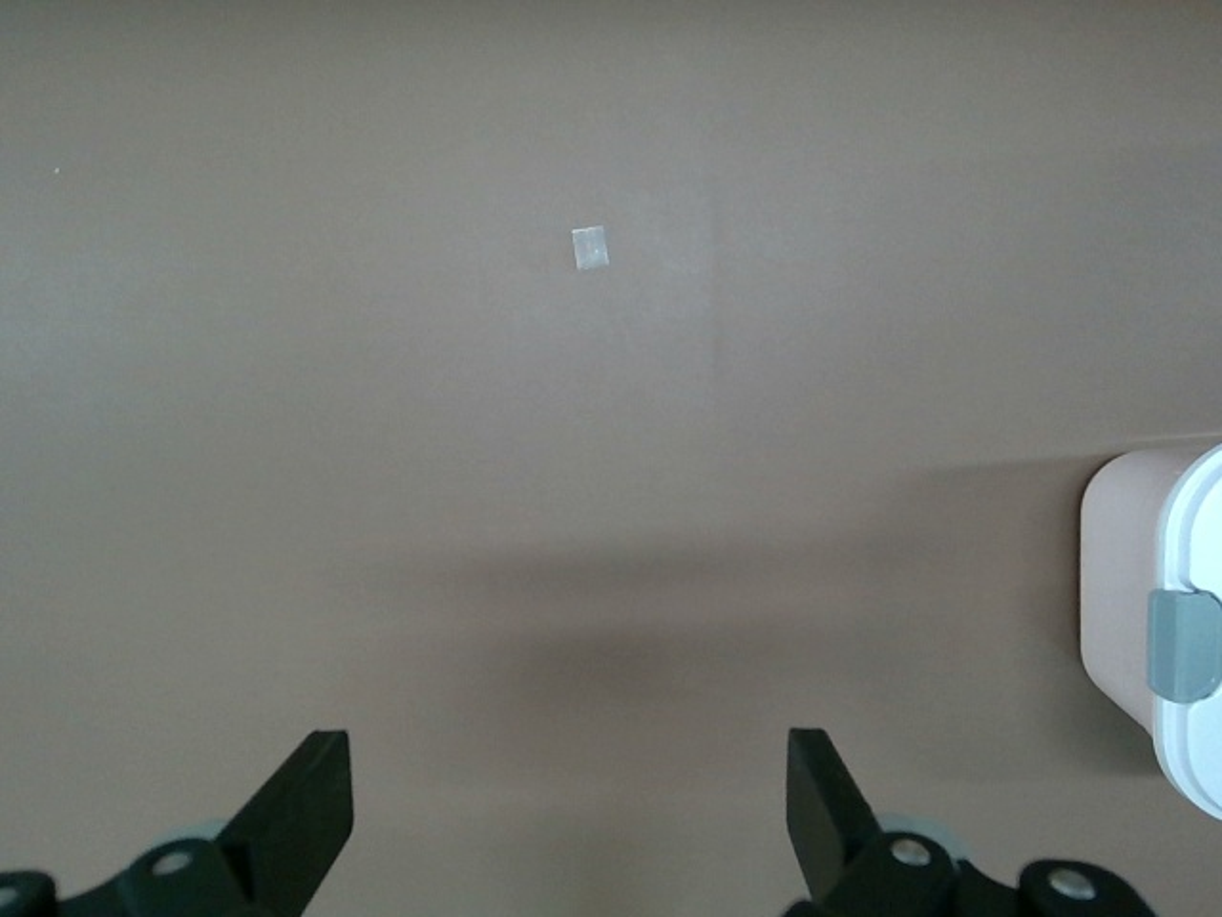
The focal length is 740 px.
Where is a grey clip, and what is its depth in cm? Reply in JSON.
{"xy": [1186, 619], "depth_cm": 41.6}
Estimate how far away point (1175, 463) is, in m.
0.45
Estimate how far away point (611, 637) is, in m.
0.60
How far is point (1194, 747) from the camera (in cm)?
43.1
